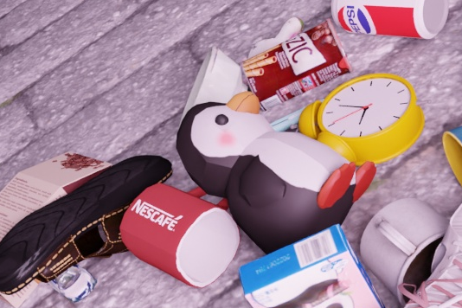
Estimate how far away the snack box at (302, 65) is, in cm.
97.4
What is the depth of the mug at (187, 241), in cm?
84.8
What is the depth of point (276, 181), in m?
0.712
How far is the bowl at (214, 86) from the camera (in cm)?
98.7
